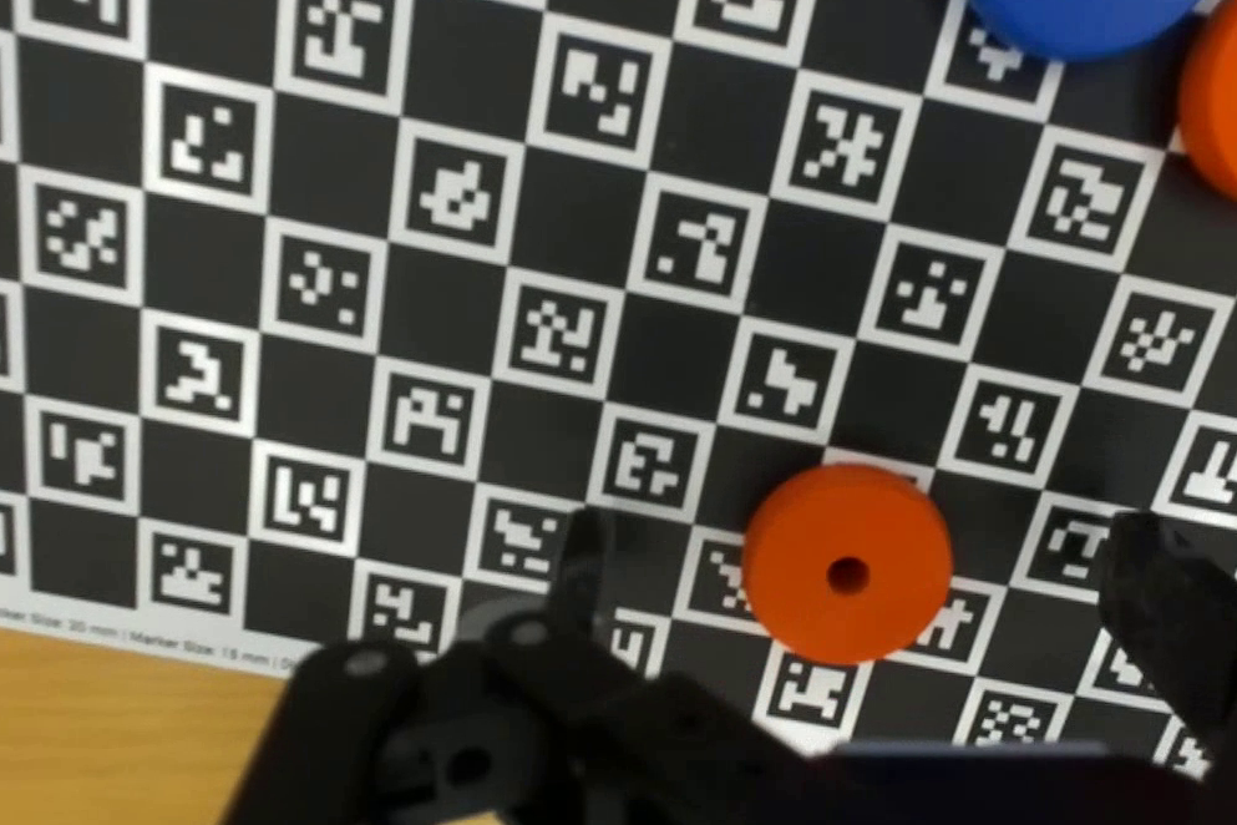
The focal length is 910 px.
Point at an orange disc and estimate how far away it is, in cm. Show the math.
Location: (847, 618)
Edge pixels: (741, 565), (953, 565)
Apparent size = 953 - 741 = 212 px
Physical size: about 3.6 cm
Distance from the camera = focal length * physical size / apparent size = 910 * 3.6 / 212 = 15.5 cm
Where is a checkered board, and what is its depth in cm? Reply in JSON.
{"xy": [586, 226], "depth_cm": 15.0}
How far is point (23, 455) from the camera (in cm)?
16.4
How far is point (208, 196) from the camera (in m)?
0.149
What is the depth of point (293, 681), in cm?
10.4
